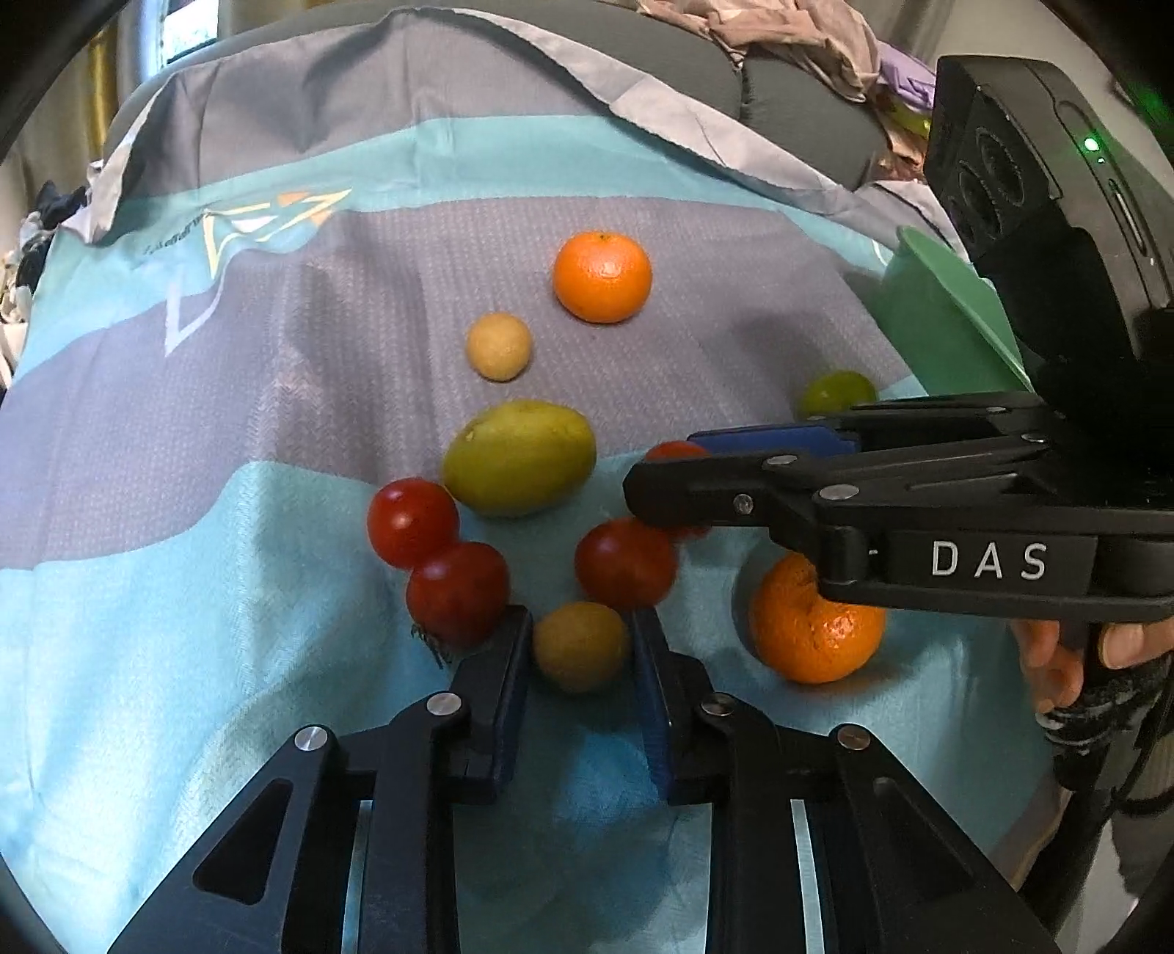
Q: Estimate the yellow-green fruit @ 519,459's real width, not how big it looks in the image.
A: Width-wise, the yellow-green fruit @ 519,459 comes in at 3 cm.
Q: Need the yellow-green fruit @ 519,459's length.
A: From one end to the other, the yellow-green fruit @ 519,459 is roughly 5 cm.
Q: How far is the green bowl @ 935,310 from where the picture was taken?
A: The depth of the green bowl @ 935,310 is 16 cm.
